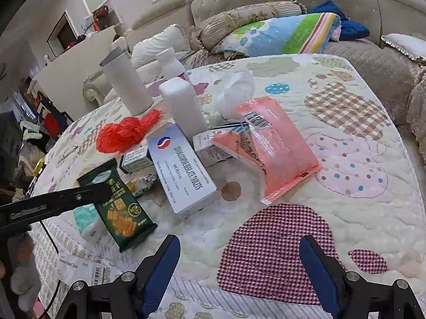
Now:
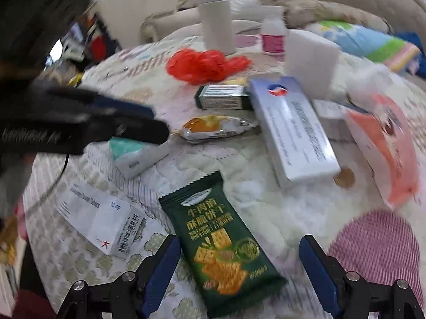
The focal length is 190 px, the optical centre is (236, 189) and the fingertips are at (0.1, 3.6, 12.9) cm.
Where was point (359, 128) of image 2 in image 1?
[224, 146]
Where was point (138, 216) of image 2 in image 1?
[100, 267]
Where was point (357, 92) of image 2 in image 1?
[223, 112]
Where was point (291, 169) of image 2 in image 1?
[176, 205]
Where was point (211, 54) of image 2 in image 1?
[124, 123]
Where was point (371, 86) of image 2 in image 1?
[230, 101]
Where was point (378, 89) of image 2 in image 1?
[239, 99]
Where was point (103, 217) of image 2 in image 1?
[80, 273]
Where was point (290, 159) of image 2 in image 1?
[175, 198]
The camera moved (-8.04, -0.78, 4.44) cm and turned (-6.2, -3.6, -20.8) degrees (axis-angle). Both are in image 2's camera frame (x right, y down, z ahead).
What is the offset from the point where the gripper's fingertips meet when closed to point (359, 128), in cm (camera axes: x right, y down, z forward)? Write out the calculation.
Same point in image 1: (224, 146)
Lens distortion: too large to triangulate
Depth by eye ~ 12.3 cm
Right of the camera ~ 9.8 cm
Down from the camera ~ -4.9 cm
Offset = (right, down, depth) - fingertips = (9.8, -4.9, 12.3) - (0.1, 3.6, 12.9) = (9.7, -8.5, -0.6) cm
Between the fingers? no
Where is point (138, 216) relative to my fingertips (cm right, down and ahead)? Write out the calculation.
Same point in image 1: (100, 267)
Lens distortion: too large to triangulate
Depth by eye ~ 12.9 cm
Right of the camera ~ -7.4 cm
Down from the camera ~ 2.0 cm
Offset = (right, down, depth) - fingertips = (-7.4, 2.0, 12.9) - (0.1, 3.6, 12.9) = (-7.5, -1.6, 0.0) cm
Between the fingers? no
